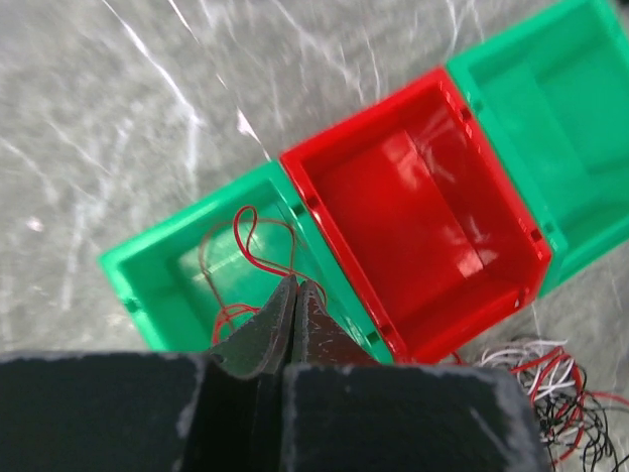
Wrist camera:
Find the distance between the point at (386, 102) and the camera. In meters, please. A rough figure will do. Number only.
0.24
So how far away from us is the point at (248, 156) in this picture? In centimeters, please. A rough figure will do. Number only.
31
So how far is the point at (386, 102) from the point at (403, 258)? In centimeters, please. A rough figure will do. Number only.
13
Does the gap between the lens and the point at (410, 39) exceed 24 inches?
No
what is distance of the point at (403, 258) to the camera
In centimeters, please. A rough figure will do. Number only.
32
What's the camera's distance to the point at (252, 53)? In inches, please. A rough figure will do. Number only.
13
